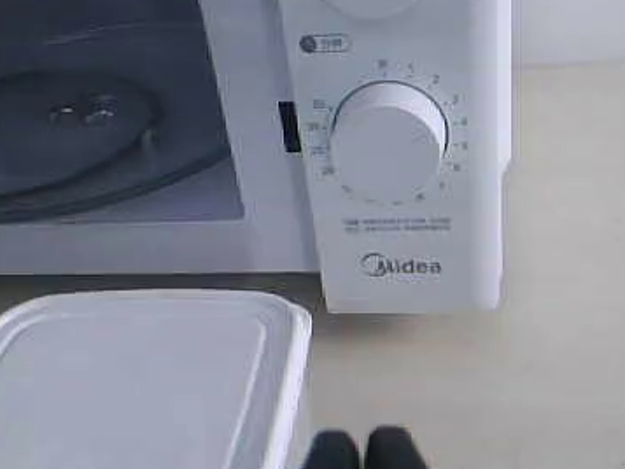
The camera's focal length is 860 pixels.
I want the depth gap: how far behind the spot at pixel (419, 109) is the spot at pixel (319, 298)? Give it in mm.
Roughly 116 mm farther from the camera.

Could you estimate how far the spot at pixel (188, 223) is from the camera? Give it in mm.
I'd say 428 mm.

How far back from the lens is the spot at pixel (76, 133)? Give it in mm.
Depth: 488 mm.

Can you tell me whether the spot at pixel (382, 268) or the spot at pixel (74, 279) is closer to the camera?
the spot at pixel (382, 268)

How far off is the spot at pixel (337, 368) from whoever took this picture? Give it in mm.
The depth is 396 mm.

The spot at pixel (74, 279) from the spot at pixel (337, 368), distance? Give it in mm.
About 171 mm, straight-line.

